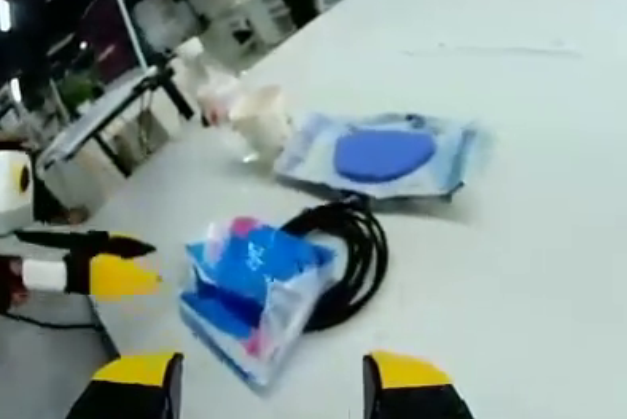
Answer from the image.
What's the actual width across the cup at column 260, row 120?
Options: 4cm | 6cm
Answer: 6cm
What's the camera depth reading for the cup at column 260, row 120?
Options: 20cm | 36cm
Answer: 36cm
